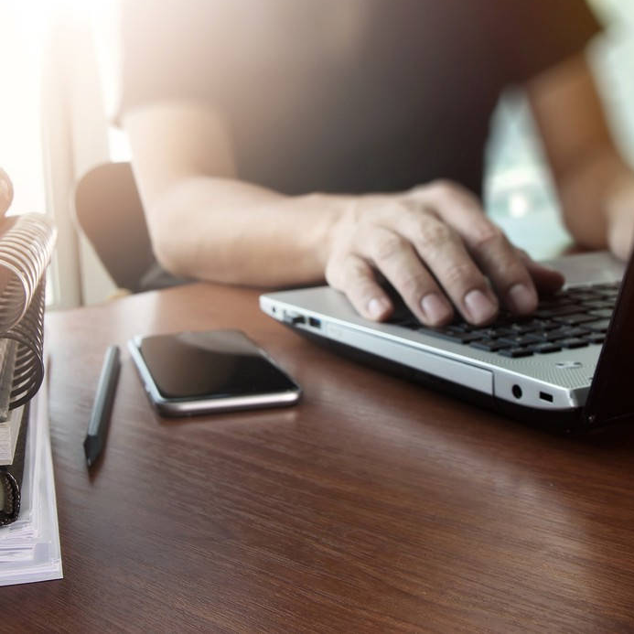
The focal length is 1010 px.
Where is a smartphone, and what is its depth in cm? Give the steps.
Location: (209, 373)
Edges: (134, 362), (301, 391)
Apparent span = sqrt((301 - 134)^2 + (391 - 362)^2) = 169 px
True span: about 8.6 cm
Depth = focal length * true span / apparent span = 1010 * 8.6 / 169 = 51.4 cm
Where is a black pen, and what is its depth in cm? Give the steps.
Location: (102, 405)
Edges: (89, 467), (114, 345)
Apparent span = sqrt((114 - 89)^2 + (467 - 345)^2) = 125 px
True span: about 5.9 cm
Depth = focal length * true span / apparent span = 1010 * 5.9 / 125 = 47.7 cm
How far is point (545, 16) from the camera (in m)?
1.295
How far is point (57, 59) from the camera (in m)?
1.455
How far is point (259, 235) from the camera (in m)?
0.821
